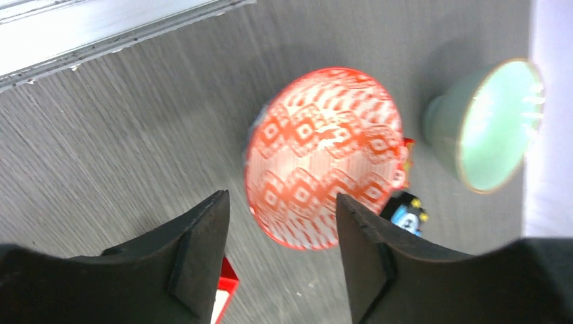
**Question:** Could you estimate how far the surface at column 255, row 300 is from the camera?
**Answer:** About 25.6 cm.

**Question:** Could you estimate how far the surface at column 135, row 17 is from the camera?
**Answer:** About 16.5 cm.

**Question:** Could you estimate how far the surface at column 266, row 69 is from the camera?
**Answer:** About 20.6 cm.

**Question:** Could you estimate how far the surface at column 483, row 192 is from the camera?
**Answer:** About 26.4 cm.

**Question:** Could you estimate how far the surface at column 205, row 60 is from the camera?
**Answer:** About 18.6 cm.

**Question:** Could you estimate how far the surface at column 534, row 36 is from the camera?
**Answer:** About 35.7 cm.

